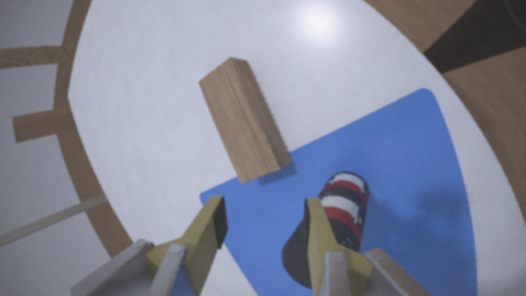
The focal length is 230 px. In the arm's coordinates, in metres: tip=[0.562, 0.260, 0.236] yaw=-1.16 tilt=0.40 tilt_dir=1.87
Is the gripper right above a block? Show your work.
Block: at (243, 120)
Spot straight below the gripper: (327, 149)
Gap right in the picture: about -0.087 m
Gap up in the picture: about 0.033 m
Picture right, in the arm's axes = (cos(yaw), sin(yaw)) = (cos(-1.16), sin(-1.16)) = (0.399, -0.917)
Picture up, in the arm's axes = (-sin(yaw), cos(yaw)) = (0.917, 0.399)
Move = gap right * picture right + gap up * picture up = -0.087 * (0.399, -0.917) + 0.033 * (0.917, 0.399) = (-0.004, 0.093) m
Goal = tip + move = (0.562, 0.260) + (-0.004, 0.093) = (0.558, 0.353) m
Length of the move = sqrt((-0.004)^2 + 0.093^2) = 0.093 m
Lined up (within 0.02 m)? 0.093 >= 0.02, so no
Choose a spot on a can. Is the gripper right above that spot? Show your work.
Can: at (341, 219)
Spot straight below the gripper: (327, 149)
Gap right in the picture: about 0.035 m
Gap up in the picture: about -0.023 m
Picture right, in the arm's axes = (cos(yaw), sin(yaw)) = (cos(-1.16), sin(-1.16)) = (0.399, -0.917)
Picture up, in the arm's axes = (-sin(yaw), cos(yaw)) = (0.917, 0.399)
Move = gap right * picture right + gap up * picture up = 0.035 * (0.399, -0.917) + (-0.023) * (0.917, 0.399) = (-0.007, -0.041) m
Goal = tip + move = (0.562, 0.260) + (-0.007, -0.041) = (0.555, 0.219) m
Length of the move = sqrt((-0.007)^2 + (-0.041)^2) = 0.042 m
Lined up (within 0.02 m)? 0.042 >= 0.02, so no
